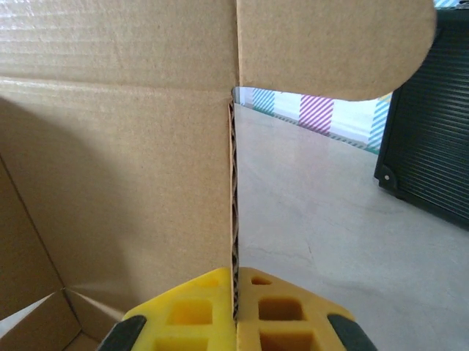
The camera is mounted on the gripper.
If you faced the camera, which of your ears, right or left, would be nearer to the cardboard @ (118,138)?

right

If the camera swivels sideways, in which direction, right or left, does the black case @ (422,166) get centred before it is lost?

right

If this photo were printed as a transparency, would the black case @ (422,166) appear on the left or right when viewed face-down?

left

